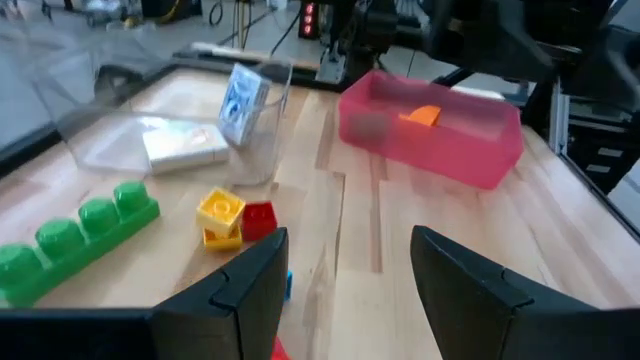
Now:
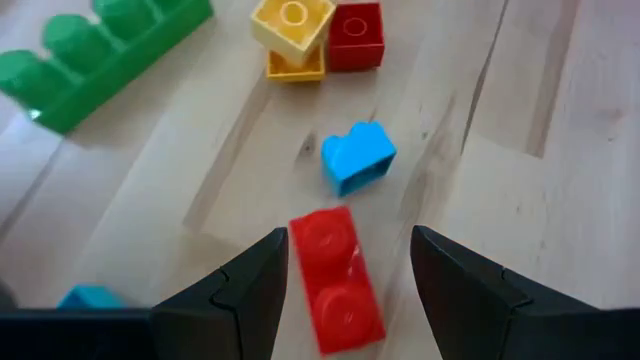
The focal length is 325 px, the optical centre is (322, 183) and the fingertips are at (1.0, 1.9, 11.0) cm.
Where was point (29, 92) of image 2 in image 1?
[9, 275]
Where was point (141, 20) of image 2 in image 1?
[111, 221]
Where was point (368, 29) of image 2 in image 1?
[266, 215]
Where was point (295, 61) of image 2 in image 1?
[223, 232]
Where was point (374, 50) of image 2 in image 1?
[271, 225]
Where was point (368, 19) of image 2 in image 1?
[265, 210]
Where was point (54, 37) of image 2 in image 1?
[47, 232]
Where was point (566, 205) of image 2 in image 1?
[402, 297]
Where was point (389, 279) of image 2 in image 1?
out of view
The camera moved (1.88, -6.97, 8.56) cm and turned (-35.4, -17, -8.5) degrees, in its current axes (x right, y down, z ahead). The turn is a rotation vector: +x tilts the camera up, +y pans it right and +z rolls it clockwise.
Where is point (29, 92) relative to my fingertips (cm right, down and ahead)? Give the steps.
In image 1: (9, 275)
Lens distortion: small
Without the rotation = (9, 275) rotated by (35.4, 17, 8.5) degrees = (152, 33)
Shift in x = 152 - 29 = 123 px
Pixels from centre = 152 - 322 = -170 px
Depth = (focal length * move right - pixels from centre * move ahead) / shift = (325 * 1.88 - (-170) * 8.56) / 123 = (611 - (-1455.2)) / 123 = 2066.2 / 123 = 16.8 cm
Right of the camera ~ -15.4 cm
Down from the camera ~ -4.8 cm
Offset = (right, down, depth) - fingertips = (-15.4, -4.8, 16.8) - (1.0, 1.9, 11.0) = (-16.4, -6.7, 5.8) cm
Between the fingers? no
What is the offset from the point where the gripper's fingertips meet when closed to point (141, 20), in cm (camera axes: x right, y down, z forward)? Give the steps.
In image 1: (111, 221)
Lens distortion: small
Without the rotation = (111, 221) rotated by (35.4, 17, 8.5) degrees = (223, -13)
Shift in x = 223 - 141 = 82 px
Pixels from centre = 223 - 322 = -99 px
Depth = (focal length * move right - pixels from centre * move ahead) / shift = (325 * 1.88 - (-99) * 8.56) / 82 = (611 - (-847.44)) / 82 = 1458.44 / 82 = 17.8 cm
Right of the camera ~ -10.1 cm
Down from the camera ~ -9.0 cm
Offset = (right, down, depth) - fingertips = (-10.1, -9.0, 17.8) - (1.0, 1.9, 11.0) = (-11.1, -10.9, 6.8) cm
Between the fingers? no
